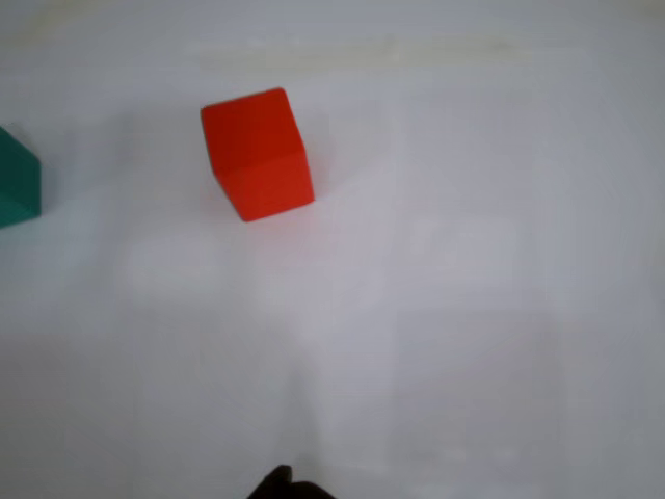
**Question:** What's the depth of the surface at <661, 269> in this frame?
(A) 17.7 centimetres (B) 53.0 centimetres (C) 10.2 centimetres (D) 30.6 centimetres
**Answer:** (A)

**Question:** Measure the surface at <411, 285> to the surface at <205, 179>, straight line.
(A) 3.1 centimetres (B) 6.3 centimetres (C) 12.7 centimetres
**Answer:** (C)

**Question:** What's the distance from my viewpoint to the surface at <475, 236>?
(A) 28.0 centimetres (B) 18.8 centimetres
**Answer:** (B)

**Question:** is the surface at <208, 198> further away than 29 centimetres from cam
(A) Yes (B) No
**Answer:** (B)

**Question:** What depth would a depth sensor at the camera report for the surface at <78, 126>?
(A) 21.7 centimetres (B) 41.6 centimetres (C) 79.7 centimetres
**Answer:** (A)

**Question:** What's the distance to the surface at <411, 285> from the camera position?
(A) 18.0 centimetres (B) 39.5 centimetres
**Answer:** (A)

